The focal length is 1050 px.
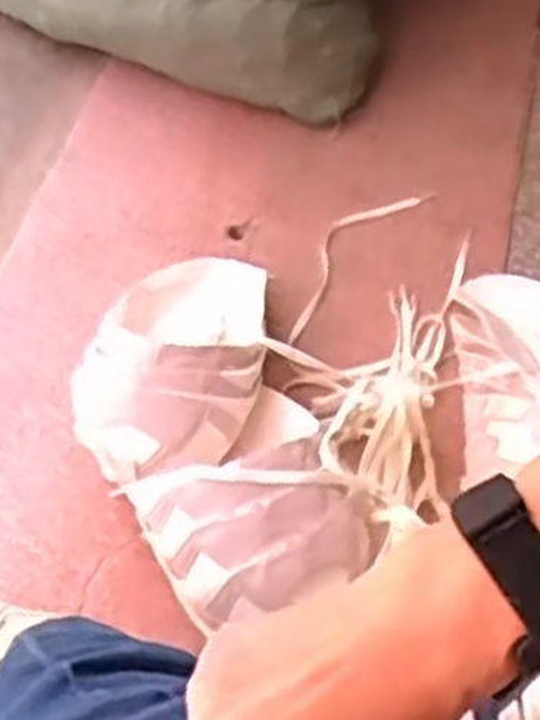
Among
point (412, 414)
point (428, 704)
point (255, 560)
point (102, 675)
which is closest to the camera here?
point (428, 704)

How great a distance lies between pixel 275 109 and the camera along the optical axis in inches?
47.36

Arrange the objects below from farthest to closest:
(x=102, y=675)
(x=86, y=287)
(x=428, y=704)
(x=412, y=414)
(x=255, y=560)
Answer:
1. (x=86, y=287)
2. (x=412, y=414)
3. (x=255, y=560)
4. (x=102, y=675)
5. (x=428, y=704)

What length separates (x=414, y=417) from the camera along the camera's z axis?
933 mm

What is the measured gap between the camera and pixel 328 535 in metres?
0.795

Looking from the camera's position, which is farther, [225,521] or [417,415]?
[417,415]

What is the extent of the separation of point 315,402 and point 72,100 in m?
0.519

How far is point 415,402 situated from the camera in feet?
3.067

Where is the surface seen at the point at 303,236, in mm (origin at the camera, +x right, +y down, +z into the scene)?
(37, -134, 1131)

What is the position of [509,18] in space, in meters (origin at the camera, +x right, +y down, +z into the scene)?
(0.314, -0.445, 1.323)

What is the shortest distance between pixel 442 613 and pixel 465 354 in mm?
662

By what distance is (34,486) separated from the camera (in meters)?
0.982

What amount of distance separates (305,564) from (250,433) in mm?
162

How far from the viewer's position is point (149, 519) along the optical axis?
2.766 ft

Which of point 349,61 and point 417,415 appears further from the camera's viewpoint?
point 349,61

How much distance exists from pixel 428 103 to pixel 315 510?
24.09 inches

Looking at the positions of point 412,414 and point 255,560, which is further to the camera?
point 412,414

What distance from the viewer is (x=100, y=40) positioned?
1167mm

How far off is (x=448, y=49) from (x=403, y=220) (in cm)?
26.5

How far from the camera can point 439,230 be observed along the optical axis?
114.9 centimetres

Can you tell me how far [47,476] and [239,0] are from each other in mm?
501

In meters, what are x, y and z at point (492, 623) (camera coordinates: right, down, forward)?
(0.068, 0.079, 0.329)

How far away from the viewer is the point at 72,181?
115.6 centimetres
